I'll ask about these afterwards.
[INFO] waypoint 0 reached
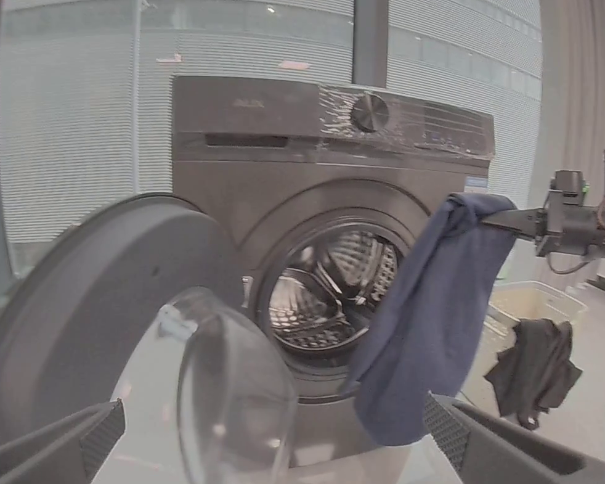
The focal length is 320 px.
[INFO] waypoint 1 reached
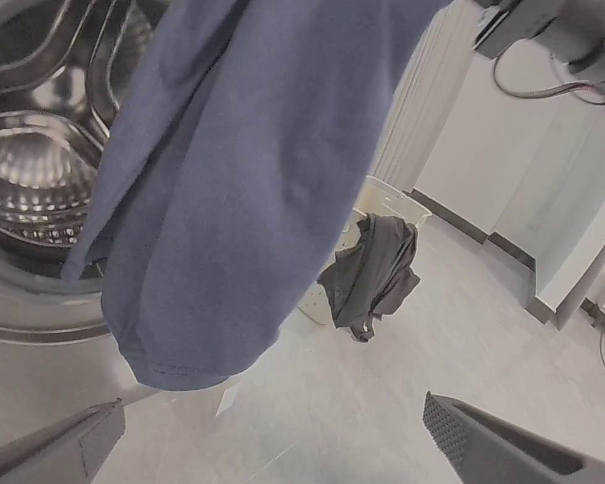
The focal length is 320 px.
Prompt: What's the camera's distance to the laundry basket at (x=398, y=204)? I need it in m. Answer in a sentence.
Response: The z-distance from the camera to the laundry basket at (x=398, y=204) is 1.021 meters.

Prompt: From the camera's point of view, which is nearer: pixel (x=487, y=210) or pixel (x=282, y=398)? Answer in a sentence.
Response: In the comparison between pixel (x=487, y=210) and pixel (x=282, y=398), the closer to the camera is pixel (x=282, y=398).

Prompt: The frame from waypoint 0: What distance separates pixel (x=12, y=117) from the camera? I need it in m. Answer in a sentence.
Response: The distance between the camera and pixel (x=12, y=117) comes out to 0.853 meters.

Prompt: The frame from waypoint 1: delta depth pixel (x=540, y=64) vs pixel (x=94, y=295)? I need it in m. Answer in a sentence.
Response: Relative to the camera, pixel (x=540, y=64) is deeper than pixel (x=94, y=295) by 1.431 meters.

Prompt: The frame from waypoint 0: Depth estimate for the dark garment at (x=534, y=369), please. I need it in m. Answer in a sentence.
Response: The z-distance from the camera to the dark garment at (x=534, y=369) is 0.742 meters.

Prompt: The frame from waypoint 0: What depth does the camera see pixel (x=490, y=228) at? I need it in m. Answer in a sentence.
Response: Measured from the camera, pixel (x=490, y=228) is 0.364 meters away.

